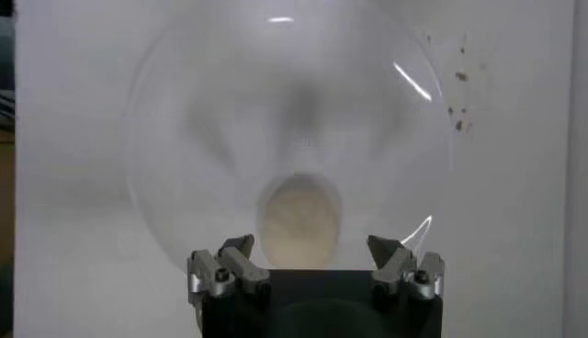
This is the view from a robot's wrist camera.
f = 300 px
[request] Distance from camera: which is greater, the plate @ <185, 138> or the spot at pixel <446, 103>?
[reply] the spot at pixel <446, 103>
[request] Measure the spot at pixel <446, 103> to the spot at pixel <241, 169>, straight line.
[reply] 23.9 cm
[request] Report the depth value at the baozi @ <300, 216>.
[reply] 30.8 cm
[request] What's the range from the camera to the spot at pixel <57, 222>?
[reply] 27.7 cm
